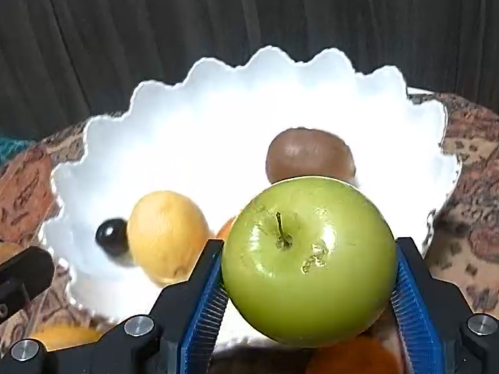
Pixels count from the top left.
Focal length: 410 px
1. Figure out whether the green apple or the white scalloped bowl is nearer the camera.
the green apple
2. I'm curious how wide the green apple is. Answer in centimetres.
roughly 4.5 centimetres
